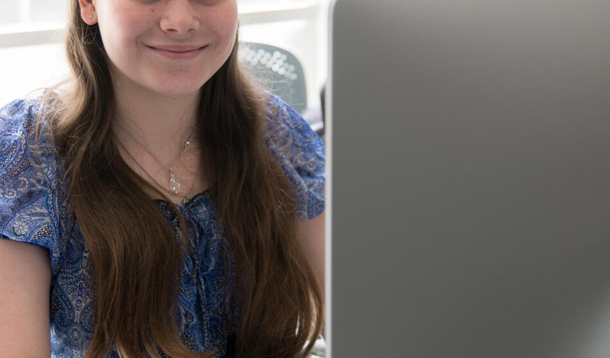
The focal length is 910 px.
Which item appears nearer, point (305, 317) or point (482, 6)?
point (482, 6)

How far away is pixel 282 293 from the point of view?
127cm

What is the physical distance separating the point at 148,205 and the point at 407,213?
62cm

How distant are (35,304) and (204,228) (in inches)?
10.0

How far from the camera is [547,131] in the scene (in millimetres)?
701

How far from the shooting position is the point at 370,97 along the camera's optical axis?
62 centimetres

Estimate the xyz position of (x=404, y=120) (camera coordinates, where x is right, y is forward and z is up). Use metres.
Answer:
(0.07, 0.64, 0.04)

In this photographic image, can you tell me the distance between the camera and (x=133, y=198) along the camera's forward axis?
3.92 feet

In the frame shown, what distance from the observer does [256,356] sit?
125 centimetres

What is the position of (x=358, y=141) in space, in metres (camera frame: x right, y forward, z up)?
(0.04, 0.62, 0.03)

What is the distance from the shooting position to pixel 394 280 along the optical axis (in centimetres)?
65

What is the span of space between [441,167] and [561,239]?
0.13 meters

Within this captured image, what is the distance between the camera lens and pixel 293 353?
1.28 meters

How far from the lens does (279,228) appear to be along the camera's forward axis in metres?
1.30

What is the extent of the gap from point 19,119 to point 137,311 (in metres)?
0.30

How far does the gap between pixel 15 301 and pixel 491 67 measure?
69 cm

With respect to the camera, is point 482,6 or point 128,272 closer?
point 482,6

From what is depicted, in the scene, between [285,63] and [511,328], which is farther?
[285,63]

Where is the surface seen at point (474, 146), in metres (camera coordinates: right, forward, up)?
(0.12, 0.67, 0.02)

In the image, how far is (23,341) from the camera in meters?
1.08

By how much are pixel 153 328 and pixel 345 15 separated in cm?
67

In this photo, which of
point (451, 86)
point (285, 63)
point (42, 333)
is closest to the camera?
point (451, 86)

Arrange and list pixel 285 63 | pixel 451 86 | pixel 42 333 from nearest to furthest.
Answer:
pixel 451 86, pixel 42 333, pixel 285 63
